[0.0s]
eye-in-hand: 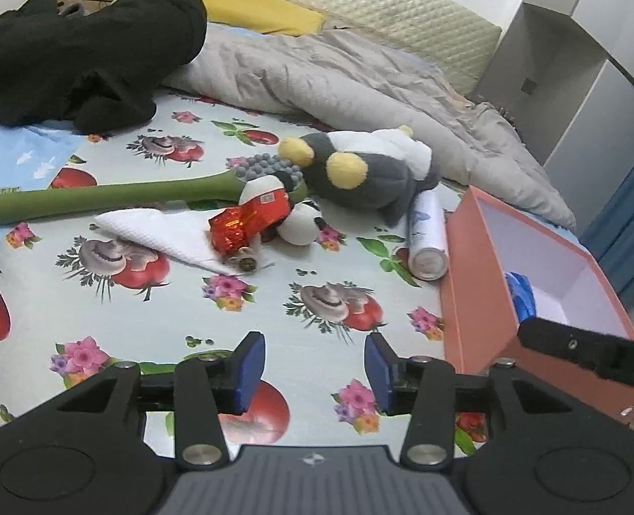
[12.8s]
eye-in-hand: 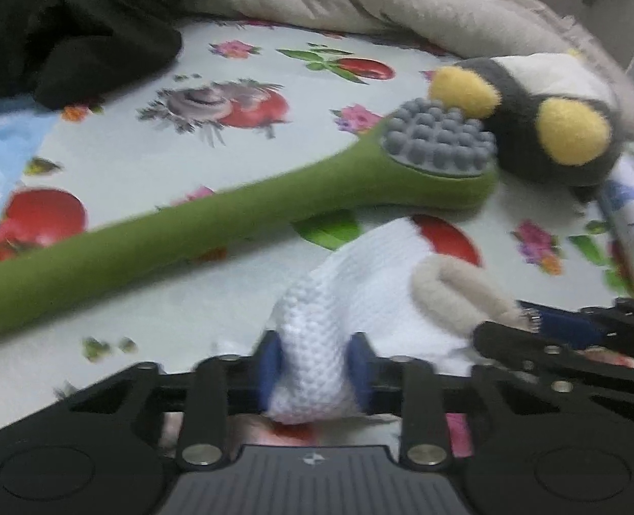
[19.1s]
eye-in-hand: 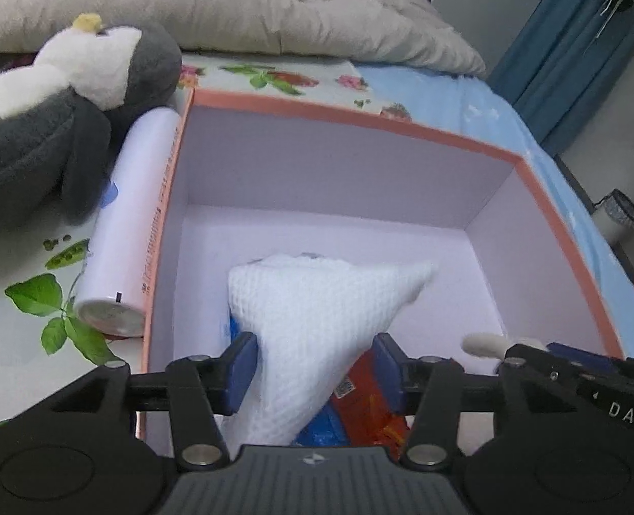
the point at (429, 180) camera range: 33 cm
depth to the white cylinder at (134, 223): 24 cm
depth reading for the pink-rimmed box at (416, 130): 29 cm
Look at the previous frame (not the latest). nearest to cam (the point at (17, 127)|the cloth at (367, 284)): The cloth at (367, 284)
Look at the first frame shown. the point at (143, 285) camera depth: 35 cm
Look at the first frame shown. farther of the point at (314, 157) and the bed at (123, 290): The point at (314, 157)
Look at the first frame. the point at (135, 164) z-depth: 49 cm
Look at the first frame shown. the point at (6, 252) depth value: 28 cm
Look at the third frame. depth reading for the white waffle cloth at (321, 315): 16 cm
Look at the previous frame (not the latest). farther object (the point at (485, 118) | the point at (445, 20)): The point at (445, 20)
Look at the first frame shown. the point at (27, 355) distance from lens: 23 cm
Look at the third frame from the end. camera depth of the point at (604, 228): 206 cm
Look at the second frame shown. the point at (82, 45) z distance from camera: 23 cm
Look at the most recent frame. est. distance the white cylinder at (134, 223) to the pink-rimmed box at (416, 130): 22 cm
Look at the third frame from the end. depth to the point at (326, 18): 170 cm
